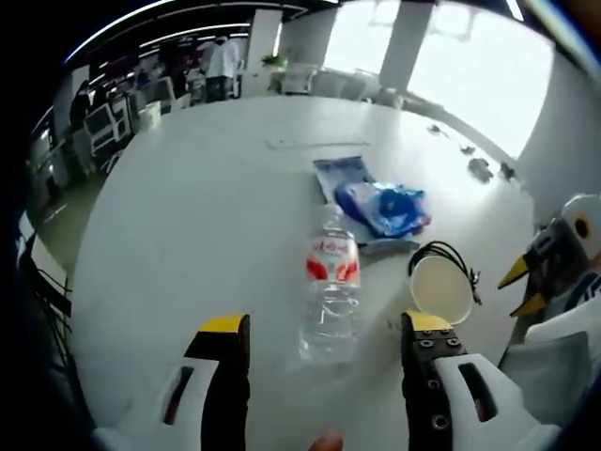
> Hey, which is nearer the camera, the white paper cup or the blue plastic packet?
the white paper cup
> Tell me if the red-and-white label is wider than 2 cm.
yes
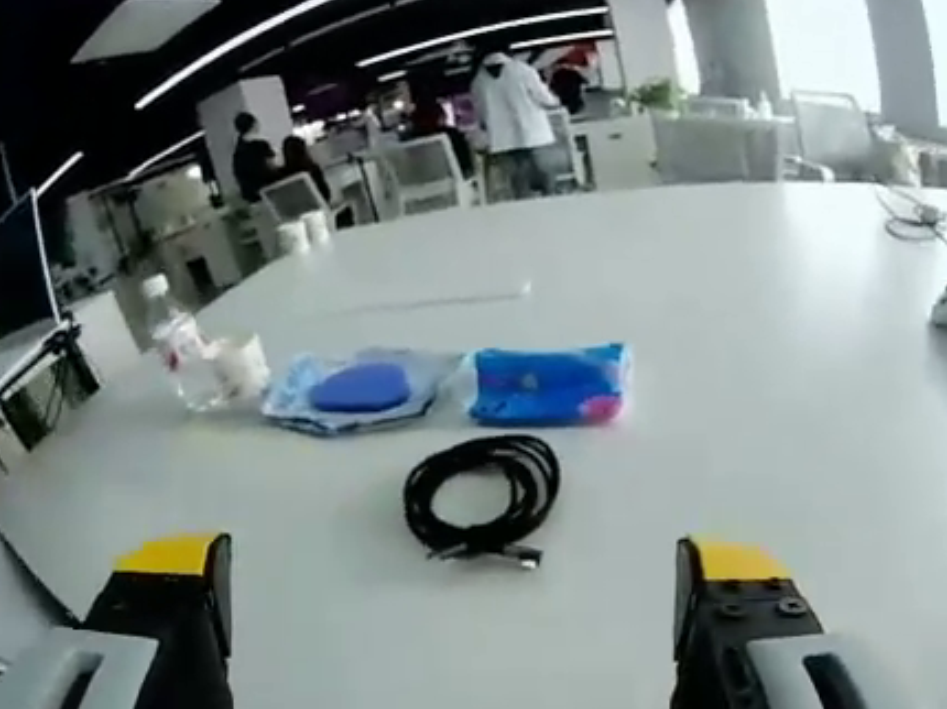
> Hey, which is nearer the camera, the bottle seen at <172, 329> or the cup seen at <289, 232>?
the bottle
